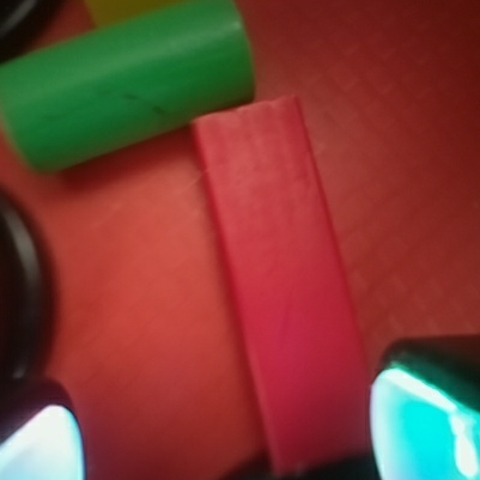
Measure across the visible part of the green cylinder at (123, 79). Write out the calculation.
Physical size ≈ 2.9 cm
Endpoints: (105, 28), (144, 139)
Size in pixels = sqrt((144 - 105)^2 + (139 - 28)^2) = 118 px
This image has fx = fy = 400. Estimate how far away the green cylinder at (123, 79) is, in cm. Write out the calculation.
Distance from the camera = focal length * physical size / size in pixels = 400 * 2.9 / 118 = 9.8 cm
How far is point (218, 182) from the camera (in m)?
0.100
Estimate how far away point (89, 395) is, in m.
0.108
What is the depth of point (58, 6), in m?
0.117
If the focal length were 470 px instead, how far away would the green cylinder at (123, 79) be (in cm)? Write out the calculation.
Distance from the camera = focal length * physical size / size in pixels = 470 * 2.9 / 118 = 11.6 cm
